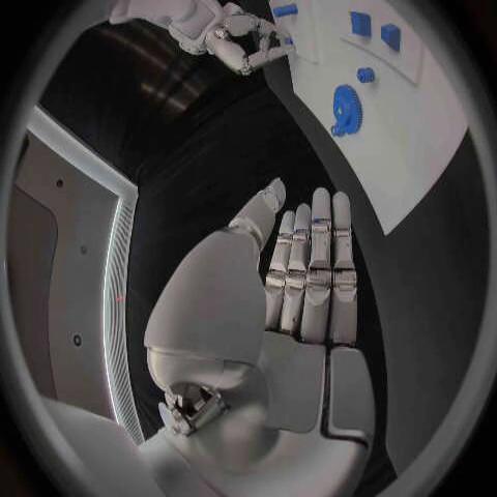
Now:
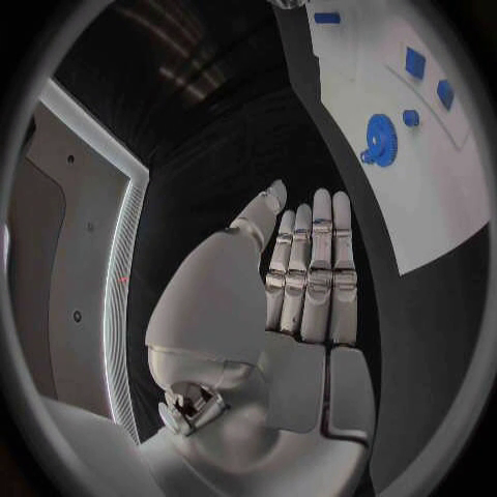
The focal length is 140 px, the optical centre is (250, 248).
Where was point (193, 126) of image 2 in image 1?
[177, 138]
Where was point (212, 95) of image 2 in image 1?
[193, 105]
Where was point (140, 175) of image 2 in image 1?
[128, 192]
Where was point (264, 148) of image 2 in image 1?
[248, 149]
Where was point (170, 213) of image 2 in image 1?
[161, 226]
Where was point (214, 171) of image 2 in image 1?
[201, 178]
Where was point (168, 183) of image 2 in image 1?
[157, 197]
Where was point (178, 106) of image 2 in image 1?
[162, 119]
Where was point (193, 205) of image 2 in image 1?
[182, 214]
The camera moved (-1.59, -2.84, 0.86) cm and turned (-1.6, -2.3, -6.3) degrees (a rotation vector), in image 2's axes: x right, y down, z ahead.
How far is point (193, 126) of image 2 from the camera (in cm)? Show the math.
Same point in image 1: (177, 138)
Lens distortion: too large to triangulate
Estimated depth ≈ 127.2 cm
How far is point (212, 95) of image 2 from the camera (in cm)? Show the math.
Same point in image 1: (193, 105)
Lens distortion: too large to triangulate
Estimated depth ≈ 105.7 cm
